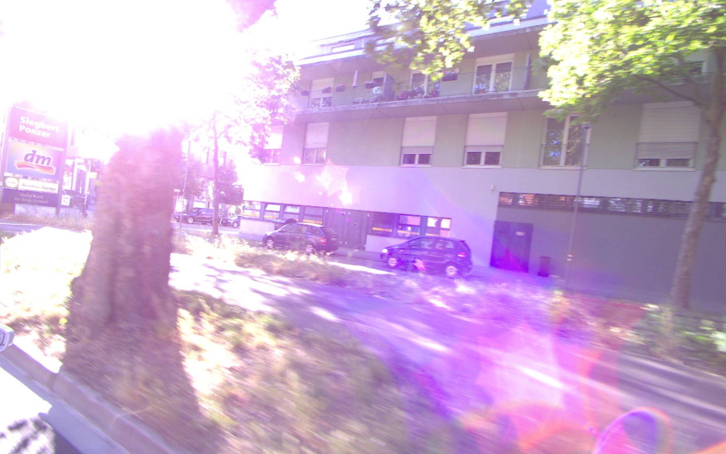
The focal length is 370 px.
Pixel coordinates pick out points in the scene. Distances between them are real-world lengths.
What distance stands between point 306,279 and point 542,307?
472cm

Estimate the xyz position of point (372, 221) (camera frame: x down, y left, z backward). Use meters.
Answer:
(-0.93, -0.48, -22.90)

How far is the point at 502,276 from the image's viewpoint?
53.6 ft

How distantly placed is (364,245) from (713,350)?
18.7m

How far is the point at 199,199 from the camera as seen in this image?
47723 mm

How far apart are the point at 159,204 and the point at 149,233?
0.29 meters

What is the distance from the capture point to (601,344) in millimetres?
5239

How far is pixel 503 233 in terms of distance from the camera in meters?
18.8

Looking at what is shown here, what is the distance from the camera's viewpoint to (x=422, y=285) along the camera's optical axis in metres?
8.69

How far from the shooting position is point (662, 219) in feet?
51.3

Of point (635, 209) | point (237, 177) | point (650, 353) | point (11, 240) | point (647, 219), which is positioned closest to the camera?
point (650, 353)

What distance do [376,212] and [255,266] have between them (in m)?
14.2

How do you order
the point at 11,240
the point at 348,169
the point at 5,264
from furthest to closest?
the point at 348,169
the point at 11,240
the point at 5,264

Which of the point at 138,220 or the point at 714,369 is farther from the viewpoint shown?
the point at 714,369

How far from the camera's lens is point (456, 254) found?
46.3 ft

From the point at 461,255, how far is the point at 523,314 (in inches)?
322

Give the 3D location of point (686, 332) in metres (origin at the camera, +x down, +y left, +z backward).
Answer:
(1.32, -4.61, -5.36)

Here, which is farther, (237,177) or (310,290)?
(237,177)

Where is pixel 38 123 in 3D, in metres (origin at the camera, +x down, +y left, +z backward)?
(-5.03, 15.03, -17.19)

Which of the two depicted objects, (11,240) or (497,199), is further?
(497,199)

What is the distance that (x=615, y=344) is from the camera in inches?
207

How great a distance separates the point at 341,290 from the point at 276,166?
21.6m

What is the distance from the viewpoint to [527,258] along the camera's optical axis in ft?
59.8
